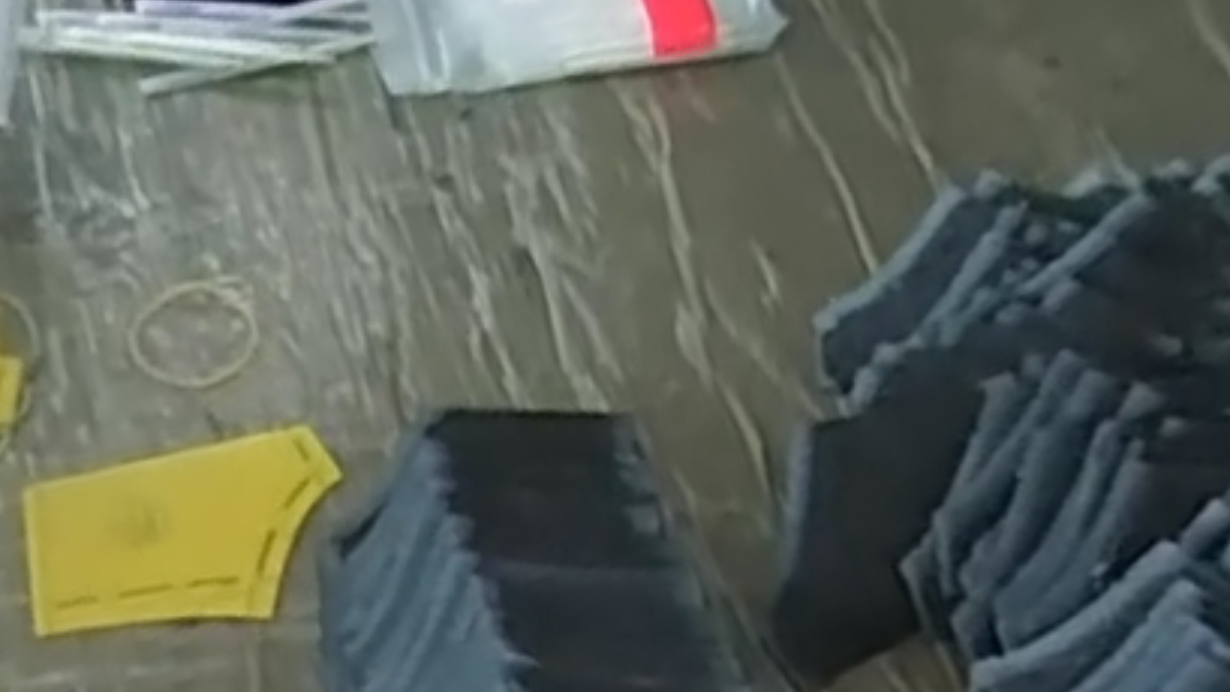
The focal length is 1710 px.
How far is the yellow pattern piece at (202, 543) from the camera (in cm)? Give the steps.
Edges: (23, 505), (342, 476)
Physical span ≈ 10.8 cm
Span in the image = √((342 − 23)² + (505 − 476)²) = 320 px
Depth = focal length × physical span / span in the image = 1710 × 10.8 / 320 = 57.7 cm
